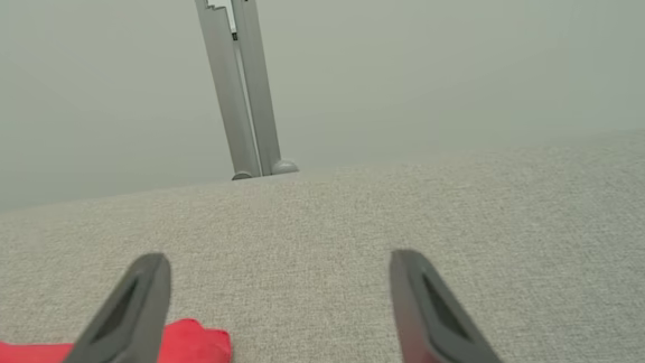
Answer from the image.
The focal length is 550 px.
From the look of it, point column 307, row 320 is 28.6 cm from the camera.
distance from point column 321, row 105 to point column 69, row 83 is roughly 32.4 cm
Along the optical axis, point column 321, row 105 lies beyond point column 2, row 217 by 26.4 cm.
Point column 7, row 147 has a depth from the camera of 71.9 cm.
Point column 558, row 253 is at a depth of 32.3 cm.
